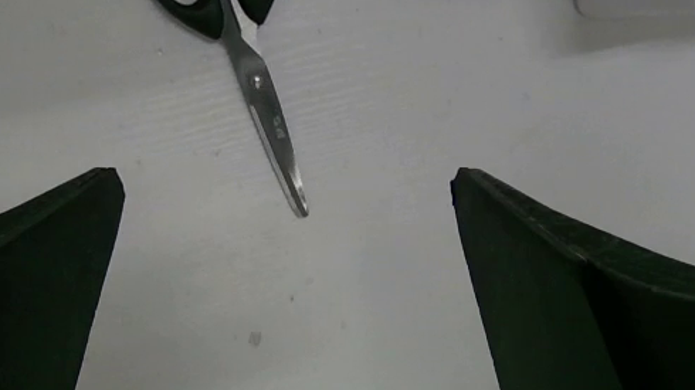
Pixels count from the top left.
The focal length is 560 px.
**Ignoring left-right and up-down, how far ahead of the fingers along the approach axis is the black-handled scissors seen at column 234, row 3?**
11.7 cm in the pointing direction.

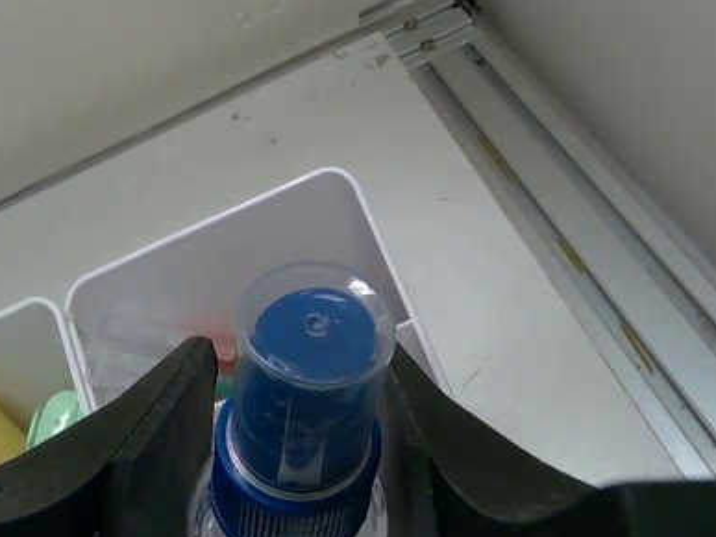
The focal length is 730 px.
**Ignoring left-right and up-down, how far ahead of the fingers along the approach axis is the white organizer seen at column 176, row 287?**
5.7 cm in the pointing direction.

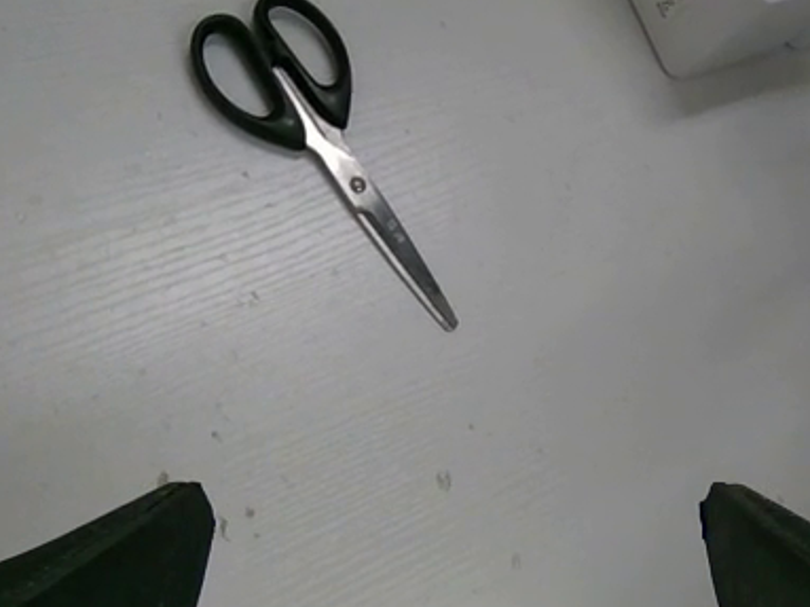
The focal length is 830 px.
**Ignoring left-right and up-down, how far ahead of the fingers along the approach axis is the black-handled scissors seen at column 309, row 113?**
23.0 cm in the pointing direction.

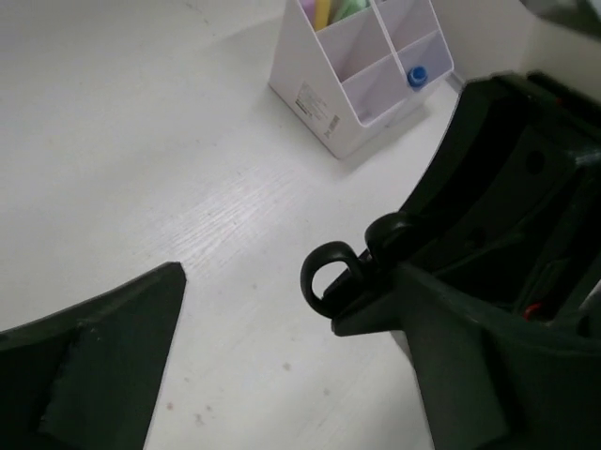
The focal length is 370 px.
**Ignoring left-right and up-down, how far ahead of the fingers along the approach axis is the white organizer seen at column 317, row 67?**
29.3 cm in the pointing direction.

